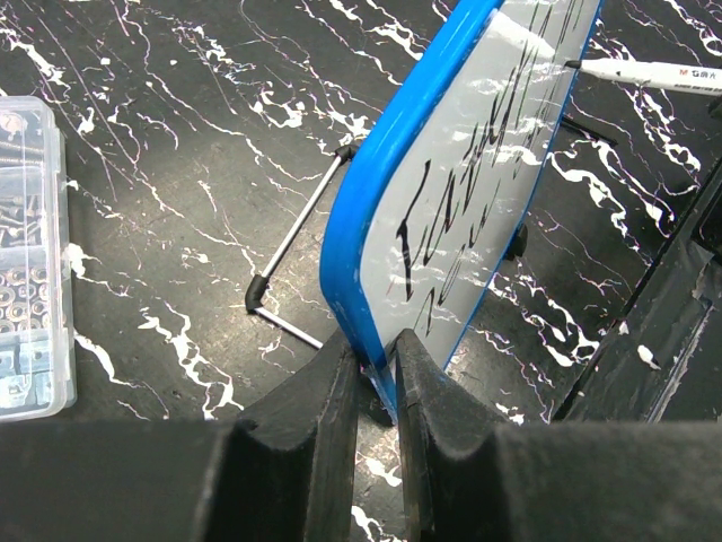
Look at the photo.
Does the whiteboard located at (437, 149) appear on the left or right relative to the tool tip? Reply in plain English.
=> The lateral correction needed for the whiteboard is to the right.
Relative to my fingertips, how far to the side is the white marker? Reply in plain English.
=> The left-right offset of the white marker with respect to the end effector is 13.4cm right.
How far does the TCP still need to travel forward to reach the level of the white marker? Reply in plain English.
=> The forward distance from the fingertips along the tool axis to the white marker is 11.3cm.
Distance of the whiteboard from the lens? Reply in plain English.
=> The scene depth at the whiteboard is 9.2cm.
